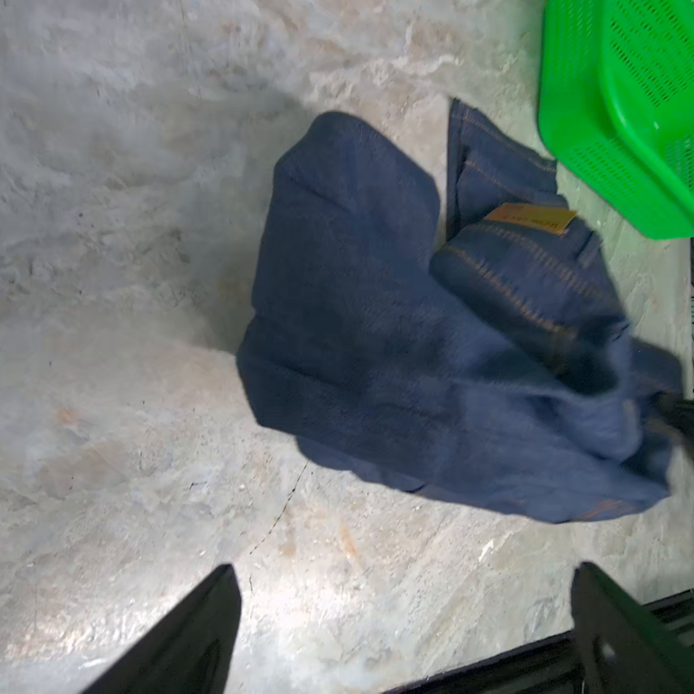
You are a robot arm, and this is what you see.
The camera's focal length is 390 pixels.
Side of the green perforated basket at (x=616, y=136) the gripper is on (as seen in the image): left
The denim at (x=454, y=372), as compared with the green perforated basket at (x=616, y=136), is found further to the left in the image.
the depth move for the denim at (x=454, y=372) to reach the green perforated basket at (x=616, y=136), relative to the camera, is farther
